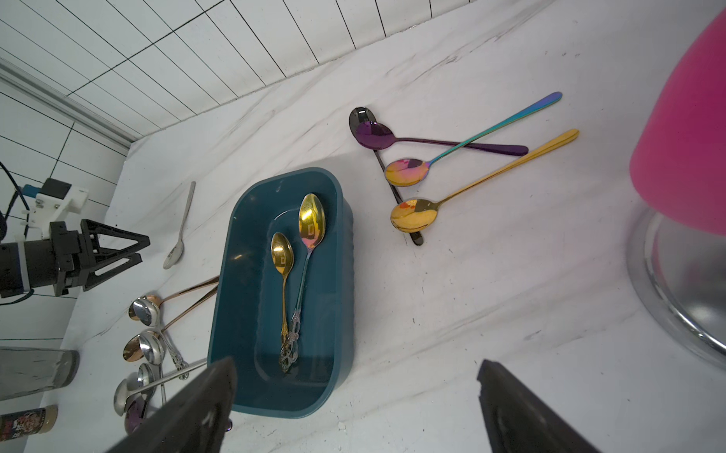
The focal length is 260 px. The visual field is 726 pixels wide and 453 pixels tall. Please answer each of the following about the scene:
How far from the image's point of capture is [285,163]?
43.1 centimetres

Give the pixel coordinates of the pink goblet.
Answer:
(695, 135)

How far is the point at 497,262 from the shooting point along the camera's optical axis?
270 millimetres

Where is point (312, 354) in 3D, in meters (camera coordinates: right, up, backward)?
(-0.061, -0.141, -0.307)

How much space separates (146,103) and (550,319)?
2.728 ft

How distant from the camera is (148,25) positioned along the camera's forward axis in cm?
44.0

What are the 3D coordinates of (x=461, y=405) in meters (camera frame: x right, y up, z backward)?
(0.090, -0.154, -0.244)

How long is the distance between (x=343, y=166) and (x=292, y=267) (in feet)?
0.501

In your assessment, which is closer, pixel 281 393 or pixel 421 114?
pixel 281 393

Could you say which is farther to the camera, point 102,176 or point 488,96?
point 102,176

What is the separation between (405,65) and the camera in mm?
401

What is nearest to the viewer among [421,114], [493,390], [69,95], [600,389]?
[493,390]

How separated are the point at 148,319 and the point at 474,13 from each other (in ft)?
2.201

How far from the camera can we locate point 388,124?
378mm

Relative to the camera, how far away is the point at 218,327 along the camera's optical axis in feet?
0.970

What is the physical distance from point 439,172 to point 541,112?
0.409 ft

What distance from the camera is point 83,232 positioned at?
13.13 inches

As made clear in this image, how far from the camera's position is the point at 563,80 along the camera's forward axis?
0.305 meters
